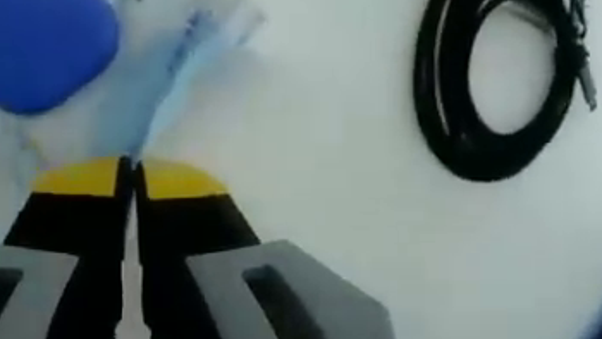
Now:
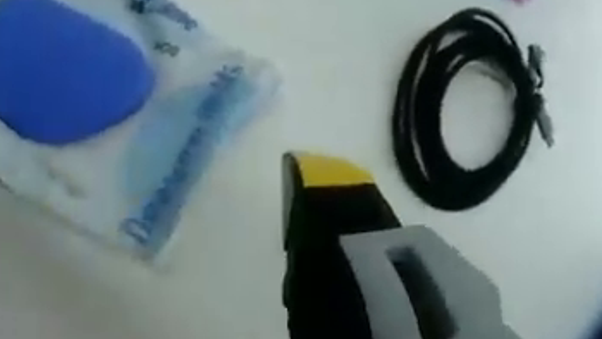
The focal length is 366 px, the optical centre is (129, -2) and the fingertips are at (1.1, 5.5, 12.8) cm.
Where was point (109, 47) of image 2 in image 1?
[74, 0]
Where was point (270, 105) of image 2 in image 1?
[248, 49]
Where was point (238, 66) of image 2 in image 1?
[212, 7]
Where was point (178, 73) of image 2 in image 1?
[145, 19]
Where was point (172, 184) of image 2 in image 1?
[137, 145]
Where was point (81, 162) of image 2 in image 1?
[52, 130]
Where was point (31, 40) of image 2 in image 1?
[4, 5]
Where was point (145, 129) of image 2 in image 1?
[113, 87]
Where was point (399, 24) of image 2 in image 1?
out of view
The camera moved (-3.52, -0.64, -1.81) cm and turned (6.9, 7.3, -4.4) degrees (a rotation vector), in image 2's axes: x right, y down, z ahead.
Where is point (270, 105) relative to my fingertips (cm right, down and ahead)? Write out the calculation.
Match in image 1: (248, 49)
Lens distortion: too large to triangulate
Depth by eye ~ 16.3 cm
Right of the camera ~ 6.9 cm
Down from the camera ~ 5.2 cm
From the fingertips = (right, down, depth) - fingertips = (6.9, 5.2, 16.3) - (1.1, 5.5, 12.8) = (5.8, -0.3, 3.5) cm
Would closing now pinch that exact spot? no
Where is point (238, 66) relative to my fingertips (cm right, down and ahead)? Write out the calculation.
Match in image 1: (212, 7)
Lens distortion: small
Without the rotation = (212, 7) rotated by (-6.9, -7.3, 4.4) degrees = (162, 55)
Shift in x = 162 - 238 = -76 px
Pixels from centre = 162 - 129 = 33 px
Depth = (focal length * move right - pixels from centre * move ahead) / shift = (366 * (-3.52) - 33 * (-1.81)) / (-76) = (-1288.32 - (-59.73)) / (-76) = -1228.59 / (-76) = 16.2 cm
Right of the camera ~ 5.0 cm
Down from the camera ~ 3.1 cm
From the fingertips = (right, down, depth) - fingertips = (5.0, 3.1, 16.2) - (1.1, 5.5, 12.8) = (3.9, -2.4, 3.4) cm
Would closing now pinch that exact spot? no
